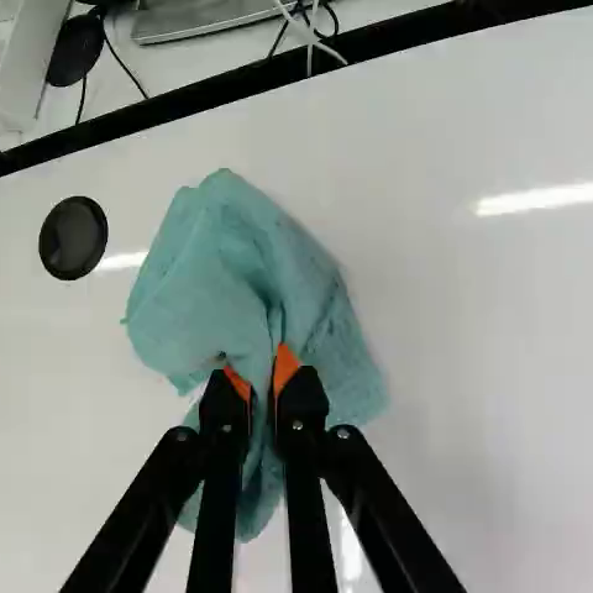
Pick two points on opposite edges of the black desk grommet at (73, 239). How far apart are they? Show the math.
Real size ~ 8.9 cm
Edge pixels: (73, 197), (73, 279)
Apparent size = 279 - 197 = 82 px
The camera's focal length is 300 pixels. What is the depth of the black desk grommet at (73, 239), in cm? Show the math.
Depth = focal length * real size / apparent size = 300 * 8.9 / 82 = 32.6 cm
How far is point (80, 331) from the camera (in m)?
0.294
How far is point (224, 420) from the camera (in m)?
0.124
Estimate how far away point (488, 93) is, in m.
0.215
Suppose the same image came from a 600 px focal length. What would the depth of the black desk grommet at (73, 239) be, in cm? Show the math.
Depth = focal length * real size / apparent size = 600 * 8.9 / 82 = 65.1 cm
